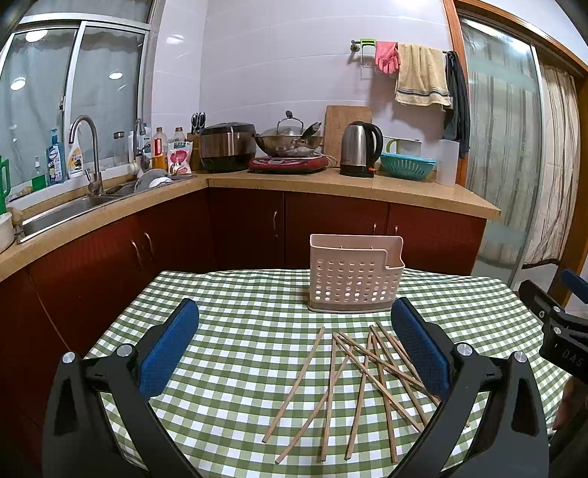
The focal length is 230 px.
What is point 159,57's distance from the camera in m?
0.945

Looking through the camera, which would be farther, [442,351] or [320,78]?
[320,78]

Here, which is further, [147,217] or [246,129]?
[246,129]

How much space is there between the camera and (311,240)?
0.442 metres

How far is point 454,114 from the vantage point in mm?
837

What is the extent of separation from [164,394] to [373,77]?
4.853ft

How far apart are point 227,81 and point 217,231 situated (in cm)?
107.7

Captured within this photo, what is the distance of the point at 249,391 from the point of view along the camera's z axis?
0.283 m

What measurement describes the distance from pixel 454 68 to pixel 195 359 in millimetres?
1523

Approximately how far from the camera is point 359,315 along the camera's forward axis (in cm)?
43.9

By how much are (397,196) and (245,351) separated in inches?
24.02

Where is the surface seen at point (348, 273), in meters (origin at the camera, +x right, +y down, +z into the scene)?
(0.099, 0.064, 0.413)

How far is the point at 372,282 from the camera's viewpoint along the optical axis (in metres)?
0.419

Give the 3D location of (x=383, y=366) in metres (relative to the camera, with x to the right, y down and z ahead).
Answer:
(0.144, 0.207, 0.316)

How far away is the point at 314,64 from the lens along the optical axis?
1072 mm

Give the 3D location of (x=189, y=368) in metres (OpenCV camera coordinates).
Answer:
(-0.168, 0.210, 0.307)

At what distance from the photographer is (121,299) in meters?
0.571

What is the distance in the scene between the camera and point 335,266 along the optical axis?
410 mm

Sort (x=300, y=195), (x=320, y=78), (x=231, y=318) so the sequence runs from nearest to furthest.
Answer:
(x=231, y=318) < (x=300, y=195) < (x=320, y=78)

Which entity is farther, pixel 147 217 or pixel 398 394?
pixel 147 217

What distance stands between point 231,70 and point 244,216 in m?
1.123

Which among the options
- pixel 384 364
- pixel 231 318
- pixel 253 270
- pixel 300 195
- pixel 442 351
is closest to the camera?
pixel 442 351

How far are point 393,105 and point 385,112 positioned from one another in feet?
0.210
